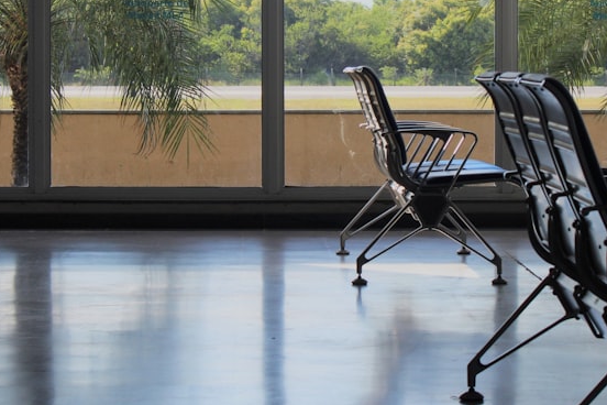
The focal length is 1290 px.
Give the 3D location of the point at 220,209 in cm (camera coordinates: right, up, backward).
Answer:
(-53, -5, -827)

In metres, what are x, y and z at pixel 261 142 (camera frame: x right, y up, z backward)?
(-0.27, 0.39, -8.32)

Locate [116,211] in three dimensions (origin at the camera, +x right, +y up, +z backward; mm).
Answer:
(-1198, -59, -8256)

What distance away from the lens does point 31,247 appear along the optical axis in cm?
729

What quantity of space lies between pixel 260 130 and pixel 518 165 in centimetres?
453

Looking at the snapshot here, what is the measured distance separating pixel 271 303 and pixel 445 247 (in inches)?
75.7

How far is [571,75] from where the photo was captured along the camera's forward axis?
8.27 m

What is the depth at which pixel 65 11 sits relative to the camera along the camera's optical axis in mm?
8216

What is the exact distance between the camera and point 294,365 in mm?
4404

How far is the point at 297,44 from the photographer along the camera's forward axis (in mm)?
8296

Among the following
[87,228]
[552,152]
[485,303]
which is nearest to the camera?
[552,152]

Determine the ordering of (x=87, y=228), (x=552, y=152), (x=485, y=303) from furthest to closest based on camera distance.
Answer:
(x=87, y=228), (x=485, y=303), (x=552, y=152)

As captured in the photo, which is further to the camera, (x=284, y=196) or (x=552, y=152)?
(x=284, y=196)

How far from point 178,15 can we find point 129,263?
7.22ft

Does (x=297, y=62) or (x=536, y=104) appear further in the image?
(x=297, y=62)

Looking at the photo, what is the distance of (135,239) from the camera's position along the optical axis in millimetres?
7642

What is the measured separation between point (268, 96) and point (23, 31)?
1620mm

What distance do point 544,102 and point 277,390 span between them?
136cm

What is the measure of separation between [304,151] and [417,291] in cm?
265

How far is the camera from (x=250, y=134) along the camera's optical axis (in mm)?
8322

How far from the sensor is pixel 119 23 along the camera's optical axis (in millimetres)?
8246

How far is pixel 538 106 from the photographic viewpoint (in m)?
3.31

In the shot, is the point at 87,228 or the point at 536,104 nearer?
the point at 536,104
